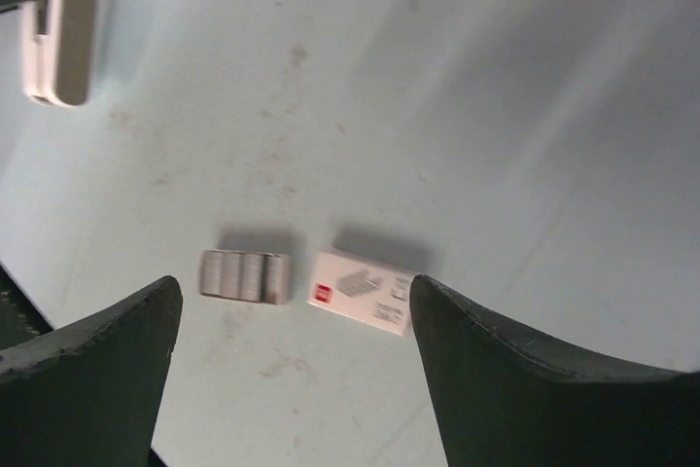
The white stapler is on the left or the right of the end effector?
left

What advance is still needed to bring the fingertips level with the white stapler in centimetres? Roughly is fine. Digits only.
19

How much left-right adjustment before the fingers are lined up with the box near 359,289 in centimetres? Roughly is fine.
right 3

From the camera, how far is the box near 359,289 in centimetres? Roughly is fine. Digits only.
21

